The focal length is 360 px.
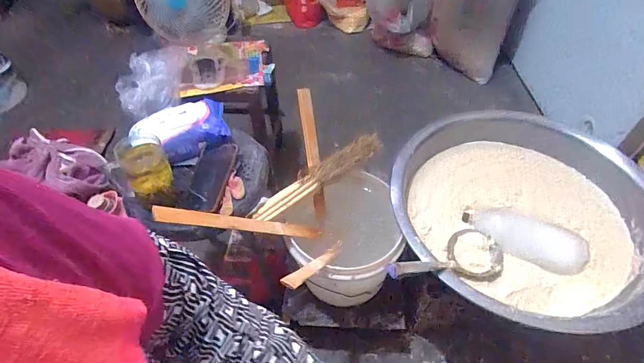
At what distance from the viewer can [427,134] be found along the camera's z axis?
92.1cm

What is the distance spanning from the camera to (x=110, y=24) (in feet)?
7.456

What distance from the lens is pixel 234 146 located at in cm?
75.8

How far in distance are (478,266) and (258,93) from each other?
70.0cm

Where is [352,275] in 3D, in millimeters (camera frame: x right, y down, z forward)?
(59, 180, 688)

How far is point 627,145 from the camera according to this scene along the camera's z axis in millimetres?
1090

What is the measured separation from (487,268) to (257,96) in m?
0.716

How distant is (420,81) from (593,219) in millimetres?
1071

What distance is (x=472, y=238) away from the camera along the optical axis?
76.4cm

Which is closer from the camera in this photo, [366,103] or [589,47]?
[589,47]

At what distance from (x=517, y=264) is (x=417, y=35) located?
118.2 centimetres

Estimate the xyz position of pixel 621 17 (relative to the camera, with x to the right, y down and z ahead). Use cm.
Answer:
(110.4, -60.5, 132.5)

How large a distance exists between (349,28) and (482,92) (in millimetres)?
730

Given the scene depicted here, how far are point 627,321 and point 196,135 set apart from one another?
0.845 metres

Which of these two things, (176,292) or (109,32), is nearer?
(176,292)

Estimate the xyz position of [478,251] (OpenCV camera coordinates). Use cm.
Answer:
(32.6, 14.6, 75.0)

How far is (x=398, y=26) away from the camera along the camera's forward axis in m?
1.635

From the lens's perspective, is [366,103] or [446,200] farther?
[366,103]

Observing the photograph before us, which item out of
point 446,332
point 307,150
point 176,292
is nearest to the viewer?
point 176,292

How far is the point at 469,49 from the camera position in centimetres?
157.2

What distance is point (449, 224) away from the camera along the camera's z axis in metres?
0.805

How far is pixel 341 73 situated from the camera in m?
1.714

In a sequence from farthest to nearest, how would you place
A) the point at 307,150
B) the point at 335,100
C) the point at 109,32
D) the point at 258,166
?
the point at 109,32
the point at 335,100
the point at 307,150
the point at 258,166
